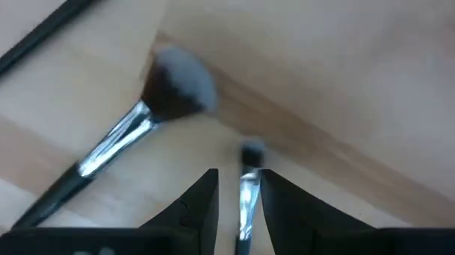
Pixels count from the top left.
(1) Which of the fluffy-headed brush @ column 172, row 88 or the ferrule @ column 247, row 189 would a right-to-left scan of the image pass over second?
A. the ferrule B. the fluffy-headed brush
Solution: B. the fluffy-headed brush
(2) Which piece, left or right, would the fluffy-headed brush @ column 172, row 88 land in if the picture were sliced top to bottom at a point between the fluffy-headed brush @ column 172, row 88 and the ferrule @ column 247, row 189?
A. right B. left
Solution: B. left
(3) With y growing downward, would a filter keeping objects whose y is smaller than the y of the ferrule @ column 247, row 189 keep the fluffy-headed brush @ column 172, row 88?
A. no B. yes
Solution: B. yes
